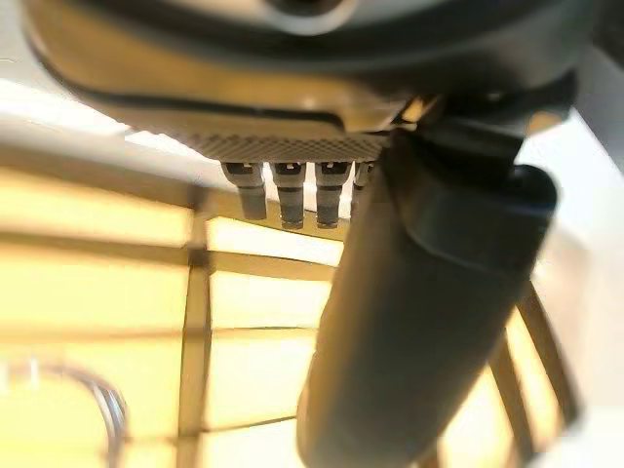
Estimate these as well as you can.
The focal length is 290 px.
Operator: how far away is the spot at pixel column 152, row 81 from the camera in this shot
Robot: Approximately 2.0 in.
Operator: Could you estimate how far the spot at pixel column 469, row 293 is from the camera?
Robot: Looks like 2.5 in.
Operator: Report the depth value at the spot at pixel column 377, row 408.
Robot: I'd say 3.2 in.
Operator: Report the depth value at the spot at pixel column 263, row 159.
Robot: Roughly 3.4 in from the viewpoint.
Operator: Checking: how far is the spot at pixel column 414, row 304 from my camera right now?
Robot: Looks like 2.5 in.
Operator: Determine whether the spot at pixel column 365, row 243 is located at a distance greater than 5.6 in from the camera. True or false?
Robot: false
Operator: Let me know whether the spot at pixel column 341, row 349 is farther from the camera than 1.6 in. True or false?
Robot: true
